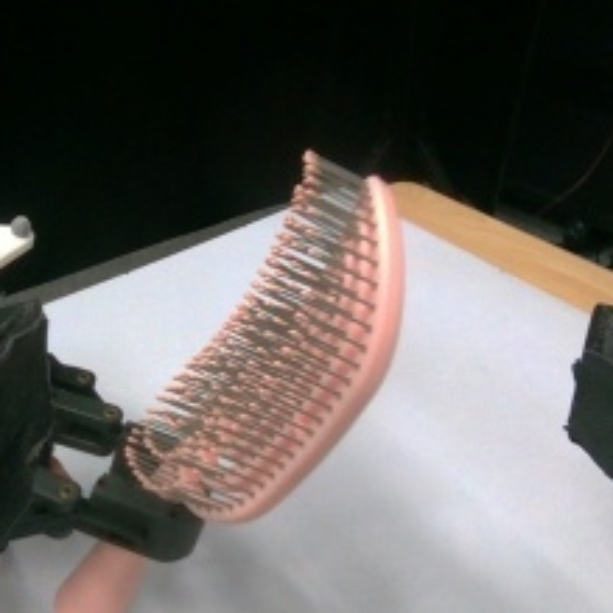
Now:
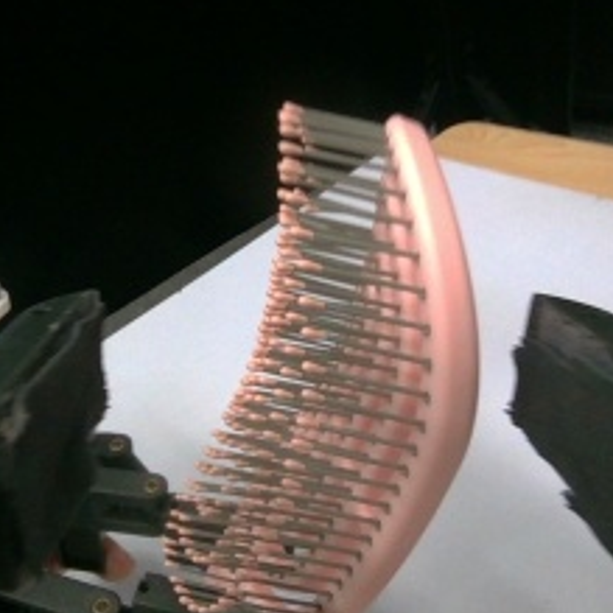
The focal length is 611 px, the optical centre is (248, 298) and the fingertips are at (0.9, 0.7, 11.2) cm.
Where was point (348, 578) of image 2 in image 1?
[259, 490]
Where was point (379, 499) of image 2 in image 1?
[297, 437]
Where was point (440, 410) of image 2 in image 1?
[355, 390]
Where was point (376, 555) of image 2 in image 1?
[281, 478]
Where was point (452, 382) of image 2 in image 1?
[367, 377]
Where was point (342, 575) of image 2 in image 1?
[256, 488]
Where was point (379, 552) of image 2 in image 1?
[284, 476]
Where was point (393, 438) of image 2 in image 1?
[318, 398]
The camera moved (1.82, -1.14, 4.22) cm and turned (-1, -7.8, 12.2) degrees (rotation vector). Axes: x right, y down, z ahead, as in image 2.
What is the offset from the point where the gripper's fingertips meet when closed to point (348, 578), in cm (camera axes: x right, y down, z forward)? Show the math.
In image 1: (259, 490)
Lens distortion: small
Corrected for the turn = (259, 490) rotated by (1, 7.8, -12.2) degrees = (382, 466)
Disparity in y = 466 − 578 = -112 px
Pixels from centre = 466 − 298 = 168 px
Depth = (focal length × move down − pixels from centre × move ahead) / disparity = (611 × (-1.14) − 168 × 4.22) / (-112) = (-696.54 − 708.96) / (-112) = -1405.5 / (-112) = 12.5 cm
Right of the camera = (x − centre x) × depth / focal length = (348 − 248) × 12.5 / 611 = 2.0 cm
Down from the camera = (y − centre y) × depth / focal length = (578 − 298) × 12.5 / 611 = 5.7 cm
From the fingertips = (right, down, depth) − fingertips = (2.0, 5.7, 12.5) − (0.9, 0.7, 11.2) = (1.1, 5.0, 1.3) cm
Would closing now pinch that exact spot? no
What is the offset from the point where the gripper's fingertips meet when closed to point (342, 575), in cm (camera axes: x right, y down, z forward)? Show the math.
In image 1: (256, 488)
Lens distortion: small
Corrected for the turn = (256, 488) rotated by (1, 7.8, -12.2) degrees = (378, 464)
Disparity in y = 464 − 575 = -111 px
Pixels from centre = 464 − 298 = 166 px
Depth = (focal length × move down − pixels from centre × move ahead) / disparity = (611 × (-1.14) − 166 × 4.22) / (-111) = (-696.54 − 700.52) / (-111) = -1397.06 / (-111) = 12.6 cm
Right of the camera = (x − centre x) × depth / focal length = (342 − 248) × 12.6 / 611 = 1.9 cm
Down from the camera = (y − centre y) × depth / focal length = (575 − 298) × 12.6 / 611 = 5.7 cm
From the fingertips = (right, down, depth) − fingertips = (1.9, 5.7, 12.6) − (0.9, 0.7, 11.2) = (1.0, 5.0, 1.4) cm
Would closing now pinch that exact spot? no
